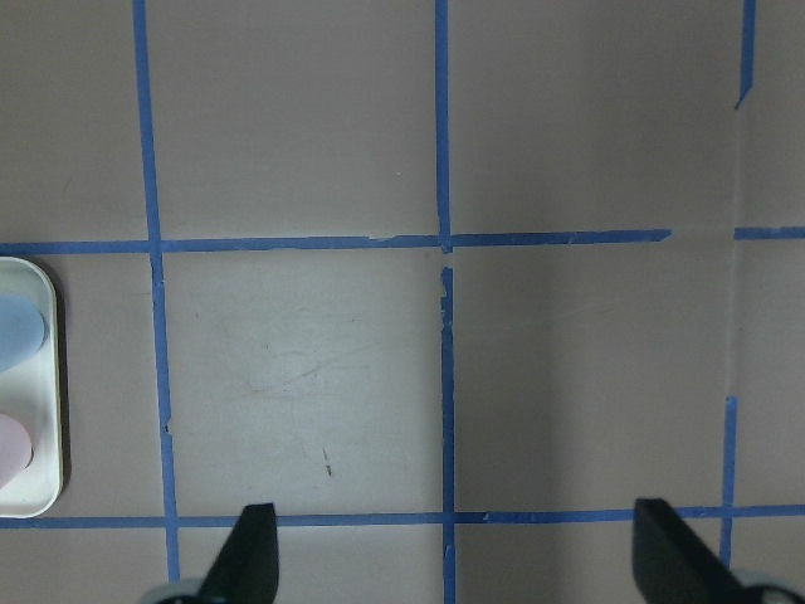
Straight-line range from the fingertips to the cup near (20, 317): 17.1 inches.
